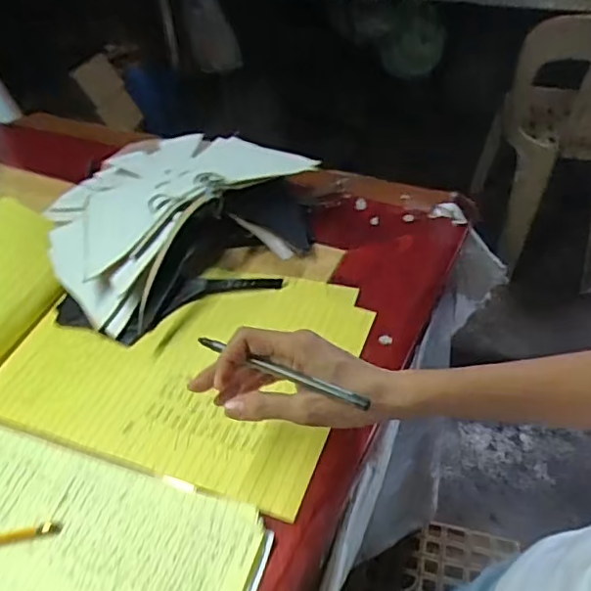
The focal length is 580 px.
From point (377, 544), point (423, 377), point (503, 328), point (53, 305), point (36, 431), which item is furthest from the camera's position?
point (503, 328)

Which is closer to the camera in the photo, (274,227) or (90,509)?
(90,509)

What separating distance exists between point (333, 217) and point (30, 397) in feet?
1.198

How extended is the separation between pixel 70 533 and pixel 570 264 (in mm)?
1608

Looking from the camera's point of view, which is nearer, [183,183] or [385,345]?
[385,345]

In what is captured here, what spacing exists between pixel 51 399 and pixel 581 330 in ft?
4.740

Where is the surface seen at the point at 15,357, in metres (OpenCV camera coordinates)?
(-0.272, 0.060, 0.562)

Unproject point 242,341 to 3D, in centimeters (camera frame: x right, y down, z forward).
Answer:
(-3.6, 3.2, 39.5)

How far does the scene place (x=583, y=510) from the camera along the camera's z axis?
107.0 centimetres

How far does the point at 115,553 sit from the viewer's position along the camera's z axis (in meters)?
0.419

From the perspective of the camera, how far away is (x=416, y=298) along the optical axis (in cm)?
58.3

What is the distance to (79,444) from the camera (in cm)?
49.1

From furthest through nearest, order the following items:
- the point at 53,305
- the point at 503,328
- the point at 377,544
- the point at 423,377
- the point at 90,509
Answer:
1. the point at 503,328
2. the point at 377,544
3. the point at 53,305
4. the point at 90,509
5. the point at 423,377

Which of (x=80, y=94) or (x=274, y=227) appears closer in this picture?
(x=274, y=227)

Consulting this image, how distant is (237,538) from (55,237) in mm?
390

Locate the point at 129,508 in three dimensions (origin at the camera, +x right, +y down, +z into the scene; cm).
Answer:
(-12.7, 16.3, 44.3)

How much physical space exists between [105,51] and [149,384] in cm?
155.8

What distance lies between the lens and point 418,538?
1091mm

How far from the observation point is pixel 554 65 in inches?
52.68

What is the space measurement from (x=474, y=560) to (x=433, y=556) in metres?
0.072

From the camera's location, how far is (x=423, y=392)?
390 mm

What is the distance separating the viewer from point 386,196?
2.428 feet

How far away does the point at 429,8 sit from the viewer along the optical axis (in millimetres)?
1576
